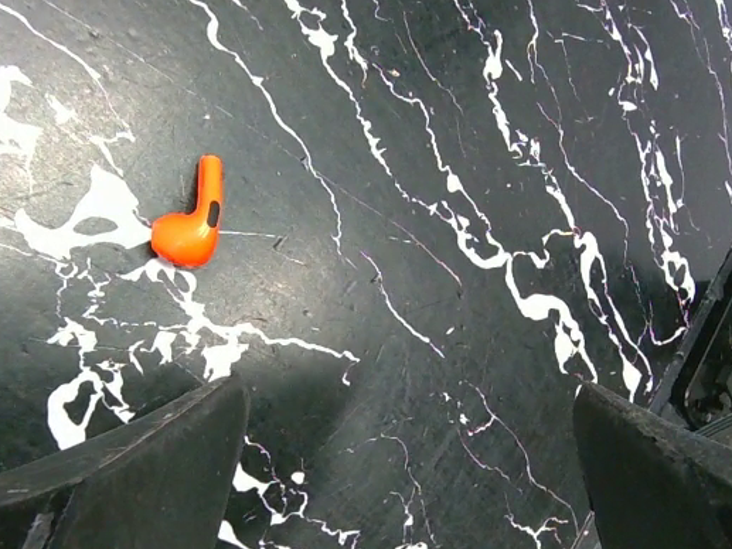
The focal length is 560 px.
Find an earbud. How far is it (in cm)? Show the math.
Location: (186, 238)
Opposite edges: (167, 259), (223, 184)
Span in pixels = √((223 - 167)² + (259 - 184)²) = 94 px
Physical span ≈ 2.5 cm
Distance = focal length × physical span / span in pixels = 560 × 2.5 / 94 = 14.9 cm
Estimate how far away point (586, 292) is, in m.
0.27
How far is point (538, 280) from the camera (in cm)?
25.0
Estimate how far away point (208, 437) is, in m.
0.12
